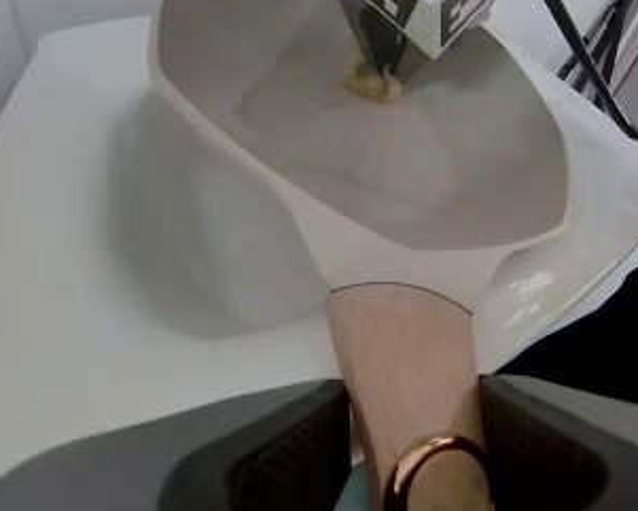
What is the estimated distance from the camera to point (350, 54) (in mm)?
285

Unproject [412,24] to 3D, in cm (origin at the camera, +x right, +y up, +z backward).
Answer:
(4.4, 12.5, -14.0)

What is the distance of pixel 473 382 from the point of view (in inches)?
3.69

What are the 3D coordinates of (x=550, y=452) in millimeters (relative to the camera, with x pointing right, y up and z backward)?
(45, -44, -51)

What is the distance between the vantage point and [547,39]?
449 millimetres

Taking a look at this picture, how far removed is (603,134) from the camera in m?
0.303

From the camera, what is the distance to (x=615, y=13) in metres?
0.364

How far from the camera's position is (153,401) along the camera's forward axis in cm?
14.0

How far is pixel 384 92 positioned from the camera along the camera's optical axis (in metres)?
0.285

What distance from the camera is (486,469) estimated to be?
7.6 cm

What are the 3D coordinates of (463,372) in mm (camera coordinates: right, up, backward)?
(45, -39, -94)

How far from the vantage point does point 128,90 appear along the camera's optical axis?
0.224m
